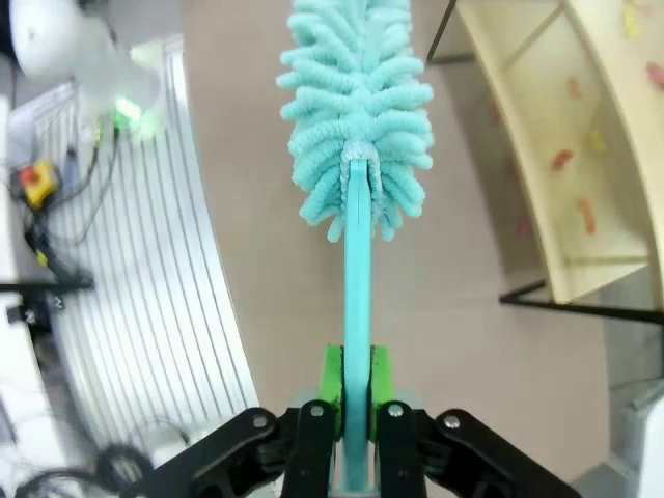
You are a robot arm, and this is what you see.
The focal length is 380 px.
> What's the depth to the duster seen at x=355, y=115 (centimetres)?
approx. 13.6 cm
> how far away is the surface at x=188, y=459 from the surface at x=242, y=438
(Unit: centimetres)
approx. 1.6 cm
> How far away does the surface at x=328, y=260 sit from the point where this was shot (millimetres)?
approx. 544 mm
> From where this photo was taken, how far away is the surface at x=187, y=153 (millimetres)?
approx. 731 mm
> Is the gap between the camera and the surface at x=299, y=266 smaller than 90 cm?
yes
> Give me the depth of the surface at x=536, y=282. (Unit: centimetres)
approx. 49.7 cm
